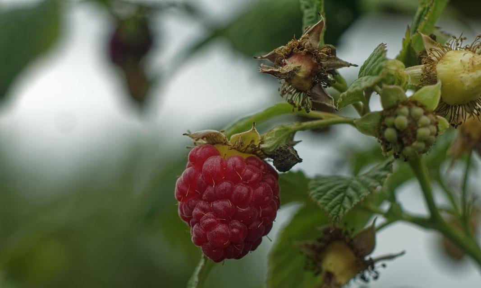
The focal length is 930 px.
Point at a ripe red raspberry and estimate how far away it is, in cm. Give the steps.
Pixel: (227, 201)
Endpoints: (212, 145), (241, 257)
Size in pixels = sqrt((241 - 212)^2 + (257 - 145)^2) = 116 px
Actual size ≈ 2.0 cm
Depth = focal length * actual size / size in pixels = 930 * 2.0 / 116 = 16.0 cm
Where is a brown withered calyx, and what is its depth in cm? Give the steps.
Pixel: (305, 69)
Endpoints: (306, 110), (309, 28)
Size in pixels = sqrt((309 - 306)^2 + (110 - 28)^2) = 82 px
Actual size ≈ 1.5 cm
Depth = focal length * actual size / size in pixels = 930 * 1.5 / 82 = 17.0 cm
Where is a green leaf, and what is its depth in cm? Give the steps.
Pixel: (346, 189)
Endpoints: (315, 202), (391, 171)
Size in pixels = sqrt((391 - 315)^2 + (202 - 171)^2) = 82 px
Actual size ≈ 1.5 cm
Depth = focal length * actual size / size in pixels = 930 * 1.5 / 82 = 17.0 cm
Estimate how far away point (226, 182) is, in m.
0.162
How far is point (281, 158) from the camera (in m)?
0.167
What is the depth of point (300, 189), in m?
0.185
